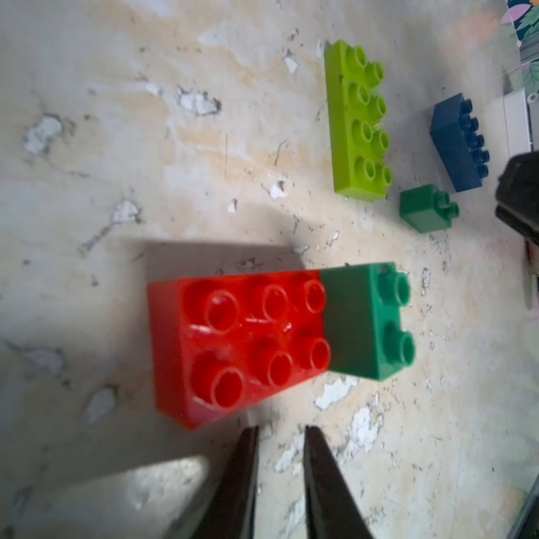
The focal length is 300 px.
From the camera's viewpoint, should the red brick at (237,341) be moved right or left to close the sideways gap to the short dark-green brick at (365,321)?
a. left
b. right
b.
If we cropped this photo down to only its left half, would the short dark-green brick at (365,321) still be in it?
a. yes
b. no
b.
